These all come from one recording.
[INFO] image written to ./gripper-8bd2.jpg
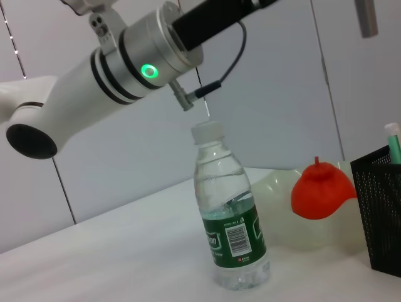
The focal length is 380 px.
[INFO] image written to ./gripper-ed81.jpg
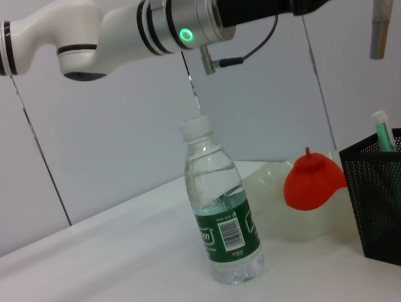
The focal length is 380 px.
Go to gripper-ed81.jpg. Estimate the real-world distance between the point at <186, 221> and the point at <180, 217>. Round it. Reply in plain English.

The distance of the point at <186, 221> from the point at <180, 217> is about 3 cm.

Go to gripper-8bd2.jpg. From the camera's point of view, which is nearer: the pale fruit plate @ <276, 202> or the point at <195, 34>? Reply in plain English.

The nearer to the camera, of the pale fruit plate @ <276, 202> and the point at <195, 34>, is the point at <195, 34>.

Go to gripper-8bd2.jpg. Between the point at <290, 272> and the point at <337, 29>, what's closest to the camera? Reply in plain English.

Checking the point at <290, 272> against the point at <337, 29>, the one with less depth is the point at <290, 272>.

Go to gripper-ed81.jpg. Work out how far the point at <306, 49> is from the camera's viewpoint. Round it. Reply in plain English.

Measured from the camera, the point at <306, 49> is 66 cm away.

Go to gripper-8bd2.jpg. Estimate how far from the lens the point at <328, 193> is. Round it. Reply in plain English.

The camera is separated from the point at <328, 193> by 48 cm.

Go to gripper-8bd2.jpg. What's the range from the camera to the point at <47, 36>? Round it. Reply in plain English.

Measured from the camera, the point at <47, 36> is 82 cm away.

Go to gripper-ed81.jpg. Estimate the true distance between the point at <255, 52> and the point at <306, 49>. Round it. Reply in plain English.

Going straight from the point at <255, 52> to the point at <306, 49> covers 13 cm.

